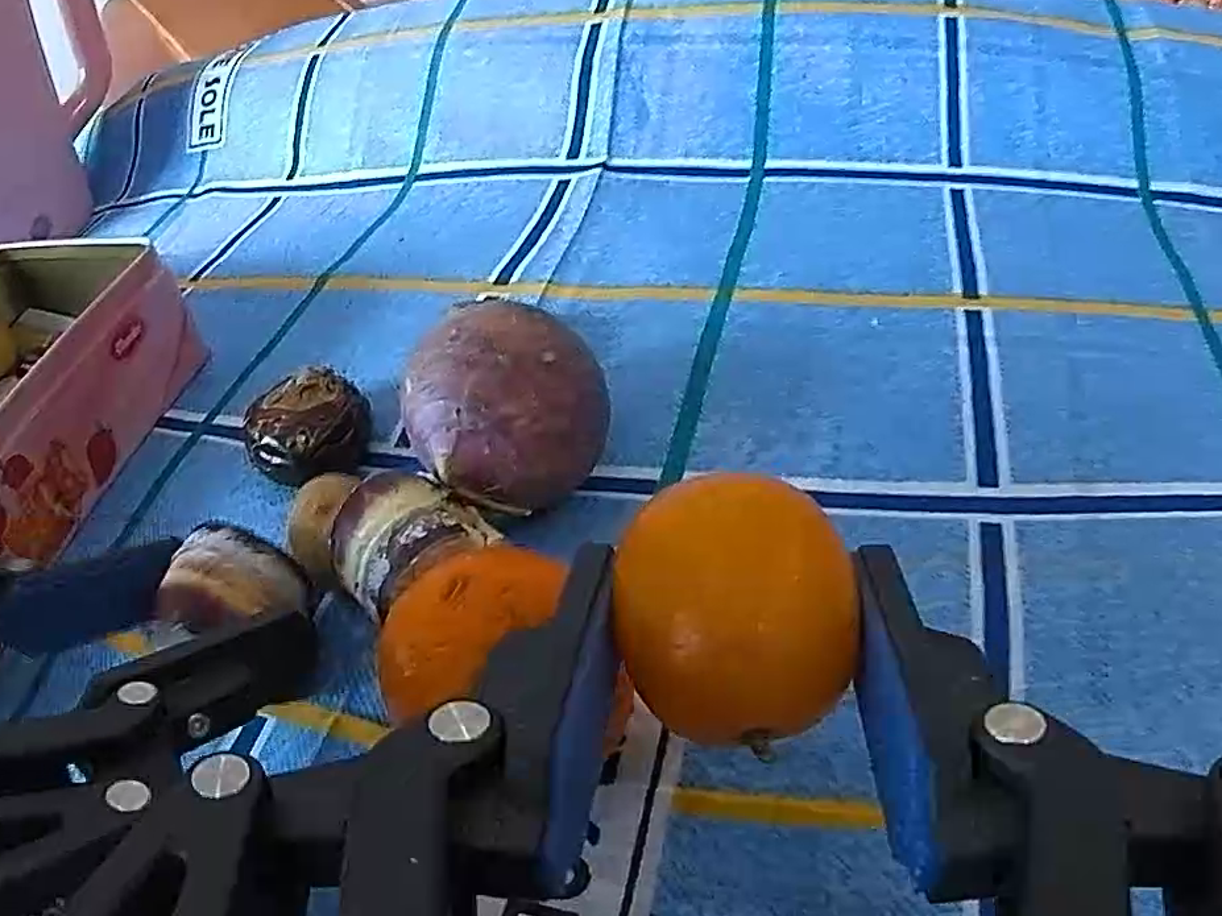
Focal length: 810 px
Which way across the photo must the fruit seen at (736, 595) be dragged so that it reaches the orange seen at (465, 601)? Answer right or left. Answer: Left.
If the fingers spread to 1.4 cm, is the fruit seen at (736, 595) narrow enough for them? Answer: No.
